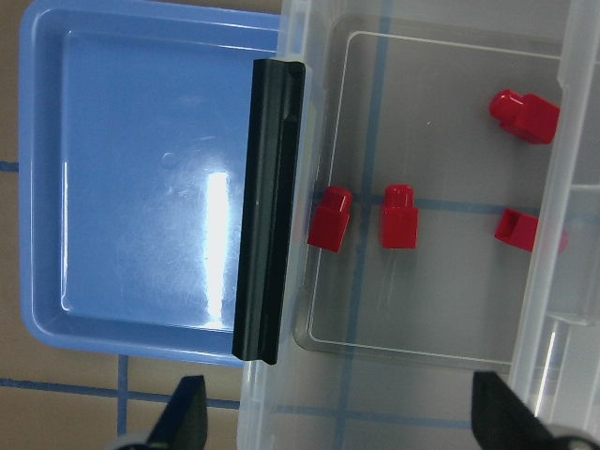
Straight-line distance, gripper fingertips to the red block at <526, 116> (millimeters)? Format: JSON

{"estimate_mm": 321}

